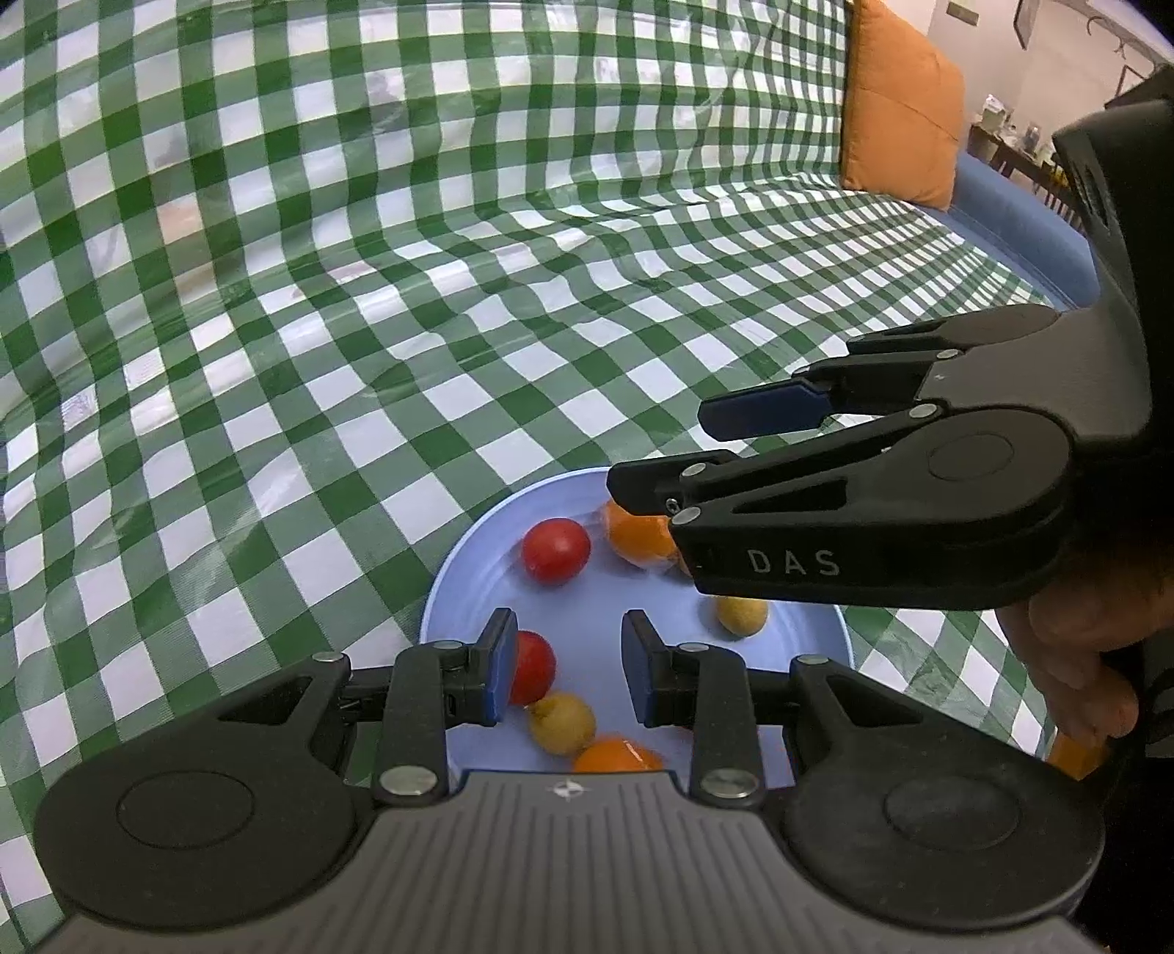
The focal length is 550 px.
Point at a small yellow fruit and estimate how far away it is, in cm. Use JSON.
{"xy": [560, 720], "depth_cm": 20.3}
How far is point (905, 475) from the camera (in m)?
0.09
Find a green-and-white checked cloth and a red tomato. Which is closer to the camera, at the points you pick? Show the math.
Green-and-white checked cloth: at (340, 273), depth ≈ 39.3 cm
Red tomato: at (556, 548), depth ≈ 25.5 cm
Compare the depths: 25.5 < 39.3
Closer to the camera: red tomato
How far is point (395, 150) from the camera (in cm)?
38.1
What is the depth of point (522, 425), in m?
0.33
